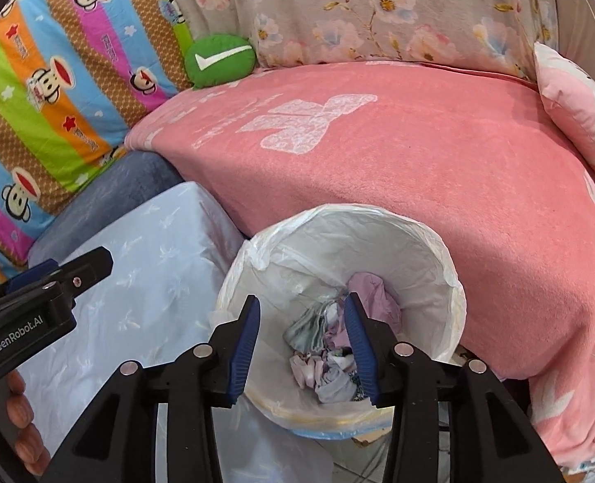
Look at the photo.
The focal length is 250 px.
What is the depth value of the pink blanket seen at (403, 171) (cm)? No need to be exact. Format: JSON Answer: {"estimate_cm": 29}
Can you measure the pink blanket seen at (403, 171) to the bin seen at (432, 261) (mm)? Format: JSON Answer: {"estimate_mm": 121}
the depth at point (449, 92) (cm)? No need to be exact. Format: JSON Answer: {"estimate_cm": 43}
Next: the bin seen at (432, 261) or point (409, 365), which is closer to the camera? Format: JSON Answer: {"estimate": "point (409, 365)"}
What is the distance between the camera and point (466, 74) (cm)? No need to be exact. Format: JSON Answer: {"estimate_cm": 50}
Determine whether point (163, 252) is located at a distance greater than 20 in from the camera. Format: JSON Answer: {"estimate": false}
